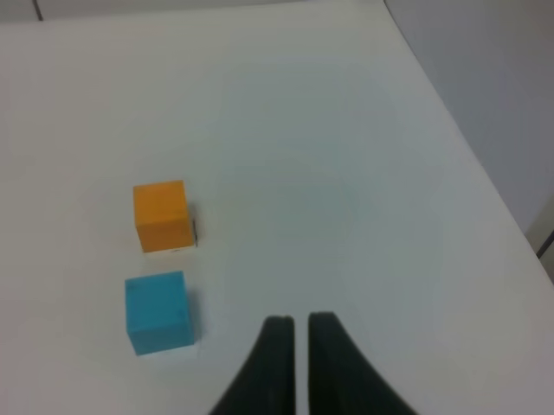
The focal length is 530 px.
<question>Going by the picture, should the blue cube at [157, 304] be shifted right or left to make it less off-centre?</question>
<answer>right</answer>
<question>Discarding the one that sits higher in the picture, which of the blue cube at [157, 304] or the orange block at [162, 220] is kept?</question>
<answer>the blue cube</answer>
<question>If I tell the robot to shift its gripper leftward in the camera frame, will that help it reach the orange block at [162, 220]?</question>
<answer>yes</answer>
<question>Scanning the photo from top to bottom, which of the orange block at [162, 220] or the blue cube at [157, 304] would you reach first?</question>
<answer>the orange block</answer>
